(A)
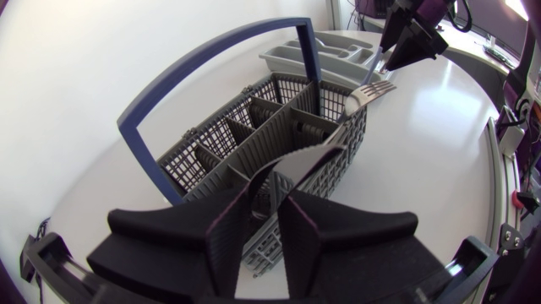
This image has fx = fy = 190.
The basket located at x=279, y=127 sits 8.6 inches from the camera.
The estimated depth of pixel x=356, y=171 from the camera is 10.3 inches.
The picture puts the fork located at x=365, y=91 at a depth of 6.7 inches.
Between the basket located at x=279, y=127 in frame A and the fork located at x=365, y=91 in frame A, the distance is 4.1 inches.
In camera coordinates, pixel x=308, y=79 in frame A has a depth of 9.5 inches.
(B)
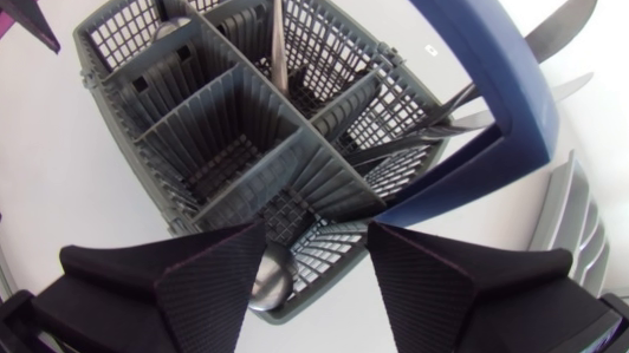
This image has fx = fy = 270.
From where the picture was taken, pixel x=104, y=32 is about 8.9 inches away.
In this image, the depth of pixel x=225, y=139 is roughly 7.8 inches.
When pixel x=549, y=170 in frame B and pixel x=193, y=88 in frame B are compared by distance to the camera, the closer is pixel x=193, y=88 in frame B.
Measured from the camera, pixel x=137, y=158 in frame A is 4.1 inches away.
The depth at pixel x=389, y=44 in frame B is 12.0 inches.
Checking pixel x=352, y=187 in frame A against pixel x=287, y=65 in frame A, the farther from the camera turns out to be pixel x=287, y=65 in frame A.
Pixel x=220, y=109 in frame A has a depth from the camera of 9.5 inches.
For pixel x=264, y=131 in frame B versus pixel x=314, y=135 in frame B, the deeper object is pixel x=264, y=131 in frame B.
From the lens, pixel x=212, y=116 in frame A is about 9.3 inches away.
